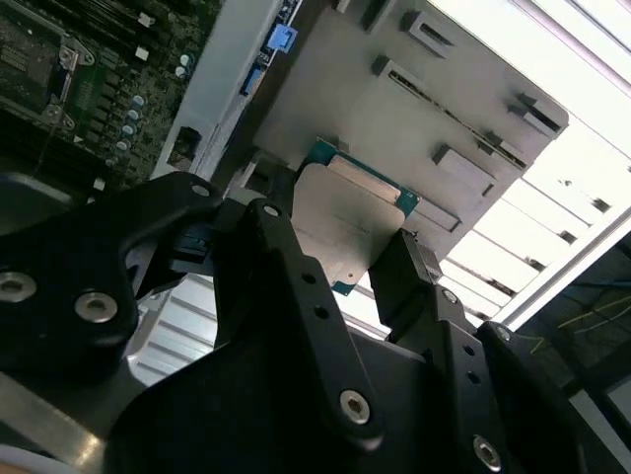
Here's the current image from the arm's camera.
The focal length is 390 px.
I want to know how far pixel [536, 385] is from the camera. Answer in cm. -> Roughly 9.5 cm from the viewpoint.
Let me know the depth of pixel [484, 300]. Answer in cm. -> The camera is 41.7 cm from pixel [484, 300].
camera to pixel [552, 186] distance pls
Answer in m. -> Estimated at 0.352 m.
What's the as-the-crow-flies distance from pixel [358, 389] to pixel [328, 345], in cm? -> The distance is about 0.9 cm.
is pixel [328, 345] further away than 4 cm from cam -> Yes.
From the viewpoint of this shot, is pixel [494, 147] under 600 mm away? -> Yes.
